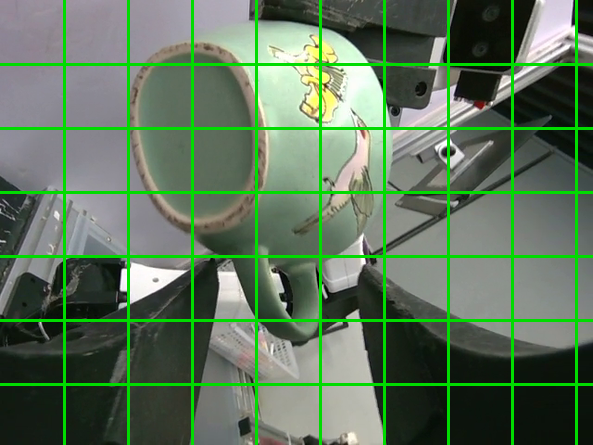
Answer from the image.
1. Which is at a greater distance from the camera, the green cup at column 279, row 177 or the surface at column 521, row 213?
The surface at column 521, row 213.
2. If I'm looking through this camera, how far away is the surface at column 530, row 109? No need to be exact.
Roughly 3.3 meters.
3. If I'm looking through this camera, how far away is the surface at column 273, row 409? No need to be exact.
Roughly 2.4 meters.
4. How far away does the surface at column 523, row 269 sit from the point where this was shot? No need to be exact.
Roughly 2.7 meters.
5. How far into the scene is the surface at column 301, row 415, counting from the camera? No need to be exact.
Roughly 2.3 meters.
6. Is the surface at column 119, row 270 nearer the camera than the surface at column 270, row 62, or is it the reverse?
The surface at column 270, row 62.
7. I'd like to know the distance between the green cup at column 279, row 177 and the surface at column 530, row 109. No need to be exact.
Roughly 4.0 meters.
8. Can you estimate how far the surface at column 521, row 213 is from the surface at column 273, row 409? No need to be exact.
Roughly 2.5 meters.
